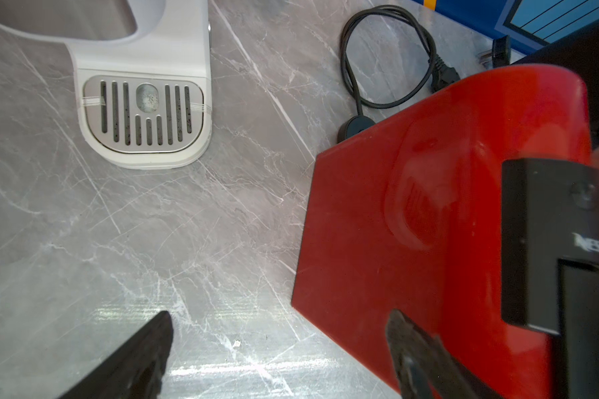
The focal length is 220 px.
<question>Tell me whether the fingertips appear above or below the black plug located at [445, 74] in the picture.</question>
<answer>Below</answer>
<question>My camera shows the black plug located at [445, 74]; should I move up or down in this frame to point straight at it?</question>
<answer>Up</answer>
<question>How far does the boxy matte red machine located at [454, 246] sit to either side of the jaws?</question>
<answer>Right: 91 millimetres</answer>
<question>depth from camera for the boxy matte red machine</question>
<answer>118 millimetres</answer>
